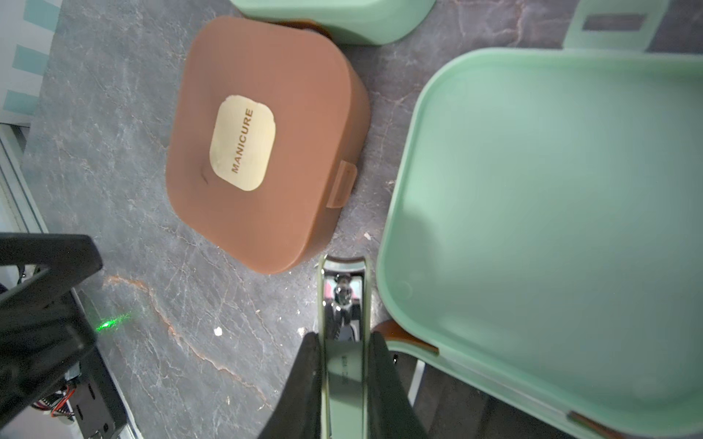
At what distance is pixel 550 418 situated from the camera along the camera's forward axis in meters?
0.09

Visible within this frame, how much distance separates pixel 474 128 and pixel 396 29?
0.177ft

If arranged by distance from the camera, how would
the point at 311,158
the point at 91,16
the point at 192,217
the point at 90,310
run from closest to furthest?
the point at 311,158 → the point at 192,217 → the point at 91,16 → the point at 90,310

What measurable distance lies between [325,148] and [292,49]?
0.04 m

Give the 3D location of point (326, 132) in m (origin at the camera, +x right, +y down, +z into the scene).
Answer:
(-0.008, -0.031, 0.103)

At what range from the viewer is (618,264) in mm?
88

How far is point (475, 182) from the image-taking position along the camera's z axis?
105 mm

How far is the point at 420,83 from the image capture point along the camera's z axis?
0.11m

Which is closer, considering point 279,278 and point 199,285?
point 279,278

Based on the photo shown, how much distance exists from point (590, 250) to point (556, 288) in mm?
18

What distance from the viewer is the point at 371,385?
7.4cm

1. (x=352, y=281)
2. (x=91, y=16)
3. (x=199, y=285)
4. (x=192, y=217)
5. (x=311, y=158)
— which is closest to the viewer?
(x=352, y=281)

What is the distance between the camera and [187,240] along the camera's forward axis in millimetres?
182

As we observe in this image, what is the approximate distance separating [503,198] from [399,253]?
4.9cm

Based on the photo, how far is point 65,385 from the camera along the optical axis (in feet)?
0.77

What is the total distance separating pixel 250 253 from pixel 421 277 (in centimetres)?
8.4

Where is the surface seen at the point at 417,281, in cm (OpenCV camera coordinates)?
(3.4, 3.0, 11.7)

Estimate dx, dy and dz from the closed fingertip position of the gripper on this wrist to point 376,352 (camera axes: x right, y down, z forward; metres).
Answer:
(0.009, -0.008, -0.014)

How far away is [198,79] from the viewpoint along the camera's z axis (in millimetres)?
130

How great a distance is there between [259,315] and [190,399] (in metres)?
0.10

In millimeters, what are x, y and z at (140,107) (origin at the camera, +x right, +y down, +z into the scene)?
(-165, -80, 198)

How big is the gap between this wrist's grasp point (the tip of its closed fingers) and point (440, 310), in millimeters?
47

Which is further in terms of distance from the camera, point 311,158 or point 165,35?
point 165,35

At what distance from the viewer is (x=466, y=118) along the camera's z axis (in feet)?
0.35

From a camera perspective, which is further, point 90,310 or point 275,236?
point 90,310

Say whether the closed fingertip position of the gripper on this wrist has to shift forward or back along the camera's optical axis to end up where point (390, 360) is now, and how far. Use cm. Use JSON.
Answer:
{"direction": "back", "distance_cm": 1.8}

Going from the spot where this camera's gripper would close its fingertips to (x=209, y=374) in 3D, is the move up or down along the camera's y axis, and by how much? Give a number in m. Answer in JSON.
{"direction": "down", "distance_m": 0.058}
